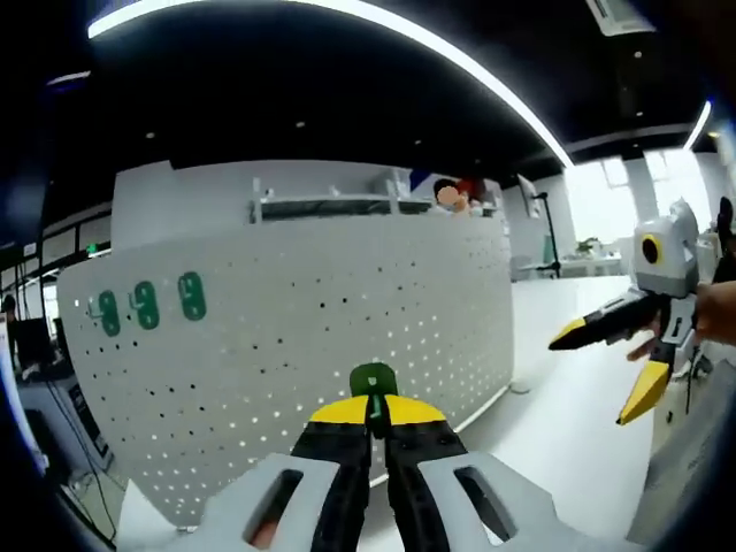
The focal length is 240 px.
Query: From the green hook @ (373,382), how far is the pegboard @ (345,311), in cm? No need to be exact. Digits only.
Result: 15
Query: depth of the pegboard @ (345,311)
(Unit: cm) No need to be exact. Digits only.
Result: 26
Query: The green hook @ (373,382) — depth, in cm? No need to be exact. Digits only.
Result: 11
